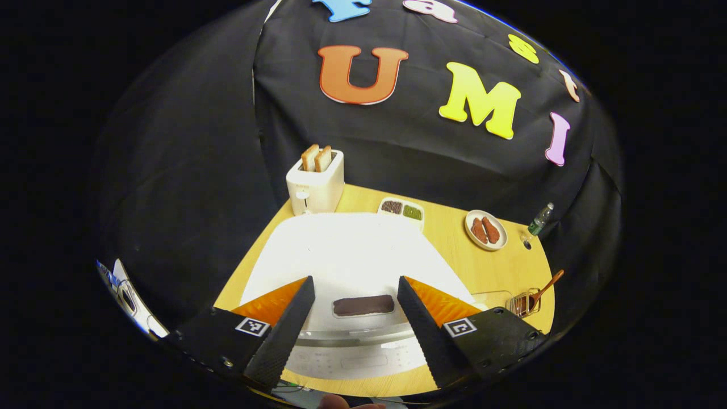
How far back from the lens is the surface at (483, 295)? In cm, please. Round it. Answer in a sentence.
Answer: Looking through the camera, the surface at (483, 295) is about 35cm away.
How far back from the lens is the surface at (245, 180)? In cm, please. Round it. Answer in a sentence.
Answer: Looking through the camera, the surface at (245, 180) is about 63cm away.
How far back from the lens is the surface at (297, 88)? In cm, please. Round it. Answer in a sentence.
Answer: Looking through the camera, the surface at (297, 88) is about 48cm away.
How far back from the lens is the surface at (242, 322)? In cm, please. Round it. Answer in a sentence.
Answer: Looking through the camera, the surface at (242, 322) is about 6cm away.
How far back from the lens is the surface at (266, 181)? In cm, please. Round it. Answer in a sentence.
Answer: Looking through the camera, the surface at (266, 181) is about 72cm away.
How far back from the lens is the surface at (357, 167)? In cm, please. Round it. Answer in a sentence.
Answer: Looking through the camera, the surface at (357, 167) is about 68cm away.
